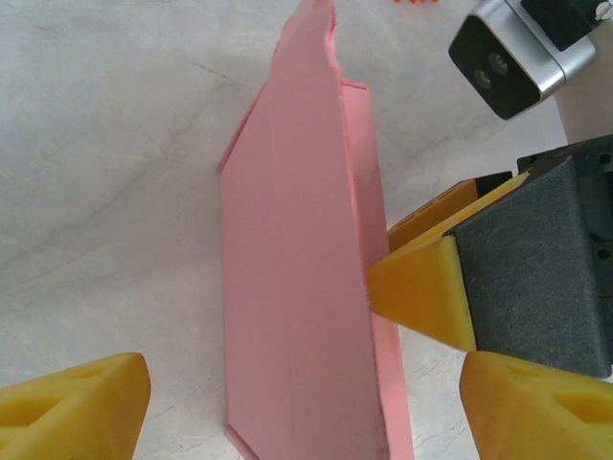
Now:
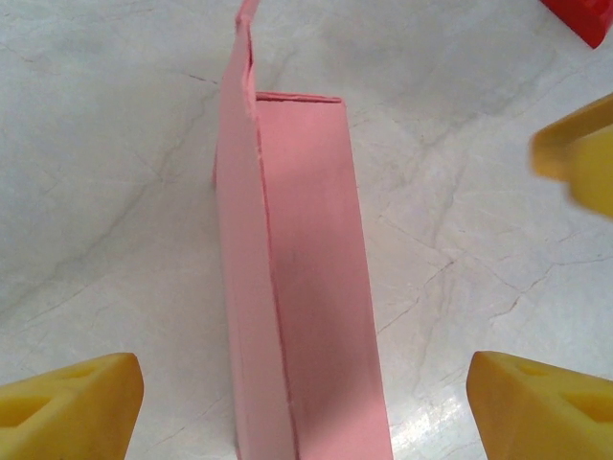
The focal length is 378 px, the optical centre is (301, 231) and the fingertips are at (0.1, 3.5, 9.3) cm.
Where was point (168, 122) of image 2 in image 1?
[177, 105]
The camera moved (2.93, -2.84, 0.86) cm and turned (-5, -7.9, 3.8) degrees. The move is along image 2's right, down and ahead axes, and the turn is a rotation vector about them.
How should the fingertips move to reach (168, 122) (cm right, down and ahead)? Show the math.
In image 1: (177, 105)
Lens distortion: small
With the camera's turn undone = (177, 105) rotated by (5, 7.9, -3.8) degrees = (221, 79)
Disparity in x = 221 - 168 = 53 px
Pixels from centre = 221 - 301 = -80 px
Depth = (focal length * move right - pixels from centre * move ahead) / disparity = (378 * 2.93 - (-80) * 0.86) / 53 = (1107.54 - (-68.8)) / 53 = 1176.34 / 53 = 22.2 cm
Right of the camera = (x - centre x) * depth / focal length = (168 - 301) * 22.2 / 378 = -7.8 cm
Down from the camera = (y - centre y) * depth / focal length = (122 - 231) * 22.2 / 378 = -6.4 cm
Offset = (right, down, depth) - fingertips = (-7.8, -6.4, 22.2) - (0.1, 3.5, 9.3) = (-7.9, -9.9, 12.9) cm
Between the fingers? no
